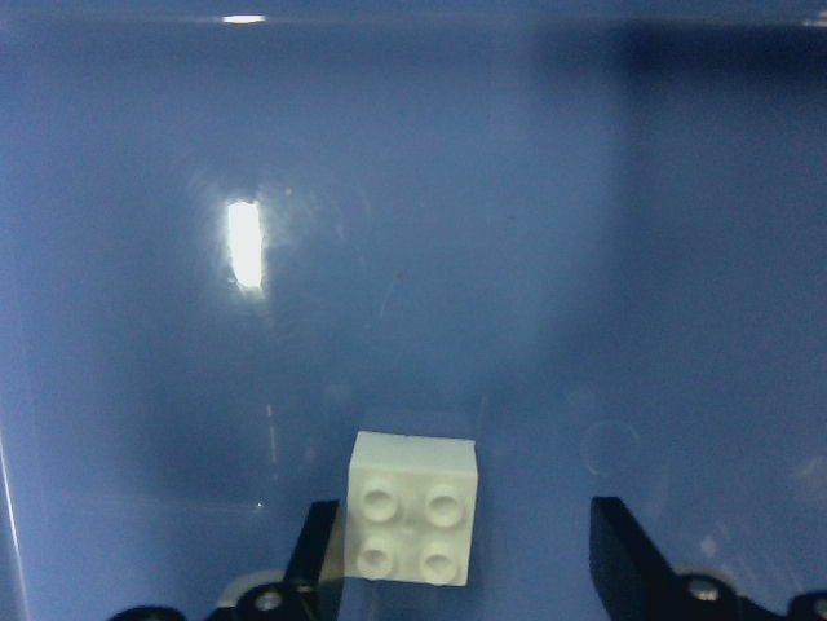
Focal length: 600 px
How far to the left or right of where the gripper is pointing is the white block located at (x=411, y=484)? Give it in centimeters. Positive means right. -1.4
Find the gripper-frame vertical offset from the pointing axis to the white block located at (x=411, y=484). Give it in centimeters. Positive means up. 1.7
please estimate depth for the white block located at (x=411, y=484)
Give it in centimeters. 14.6
